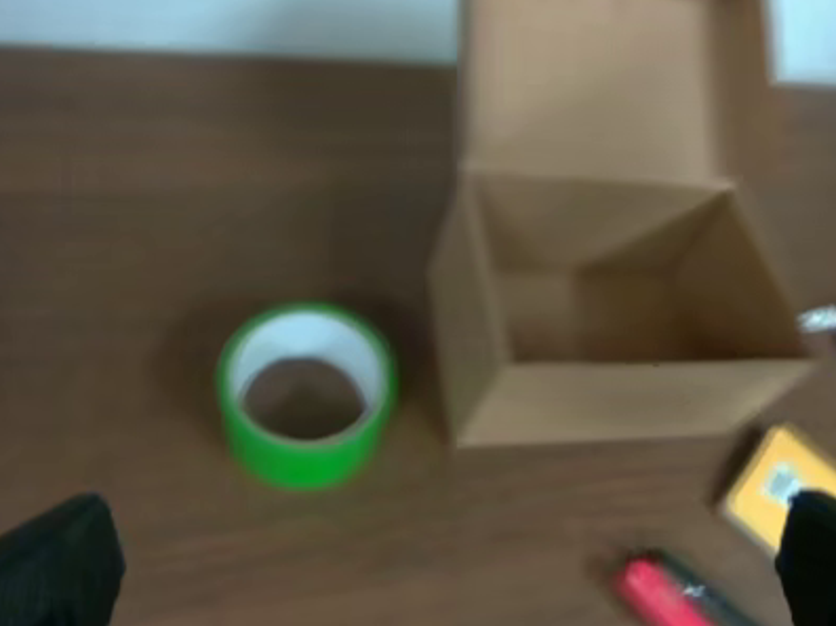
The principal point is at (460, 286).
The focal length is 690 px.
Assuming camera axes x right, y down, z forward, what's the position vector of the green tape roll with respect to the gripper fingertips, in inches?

(-3.5, -0.3, 11.7)

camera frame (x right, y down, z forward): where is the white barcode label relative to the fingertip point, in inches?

(8.0, 3.6, 13.1)

